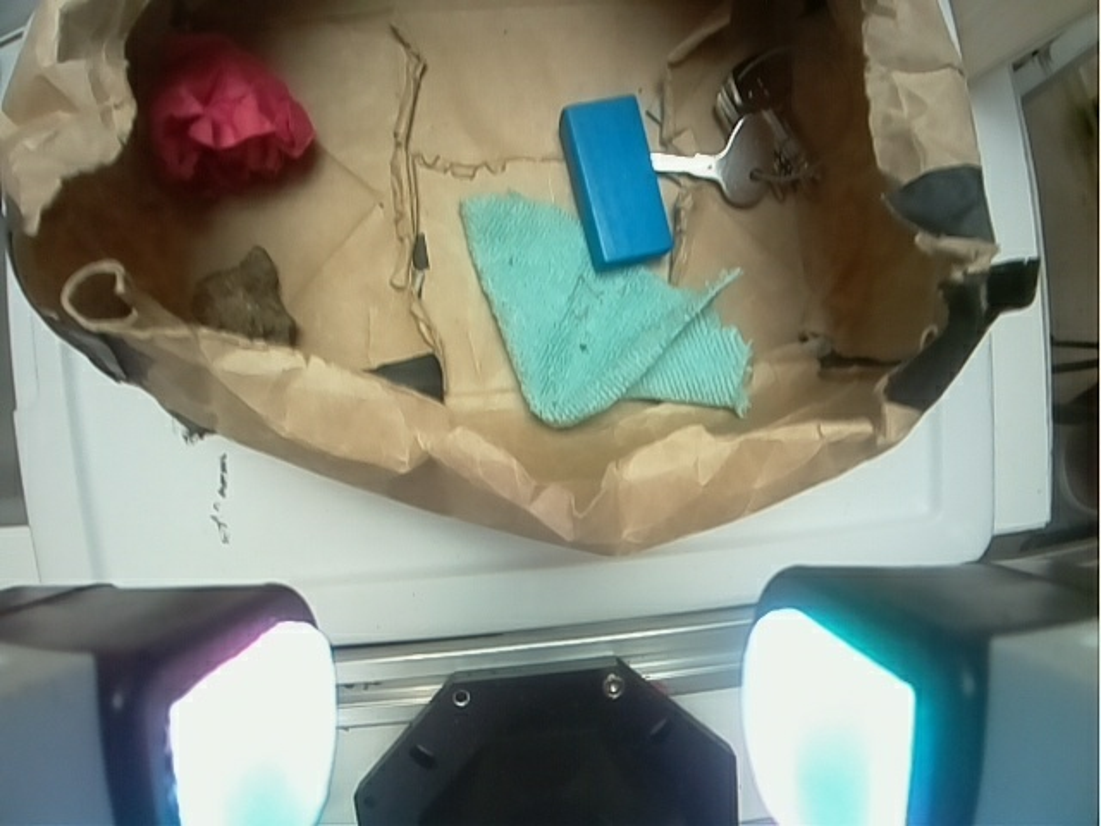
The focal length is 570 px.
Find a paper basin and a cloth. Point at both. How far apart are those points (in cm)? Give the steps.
Paper basin: at (516, 489), depth ≈ 10.0 cm
Cloth: at (601, 317), depth ≈ 22.0 cm
Difference across the image ≈ 6.1 cm
Depth difference = 22.0 - 10.0 = 12.0 cm
Distance = √(difference across the image² + depth difference²) = √(6.1² + 12.0²) = 13.5 cm
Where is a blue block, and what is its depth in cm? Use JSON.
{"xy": [615, 181], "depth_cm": 21.3}
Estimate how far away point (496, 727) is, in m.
0.217
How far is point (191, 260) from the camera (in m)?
0.208
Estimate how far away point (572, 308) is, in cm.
22.0
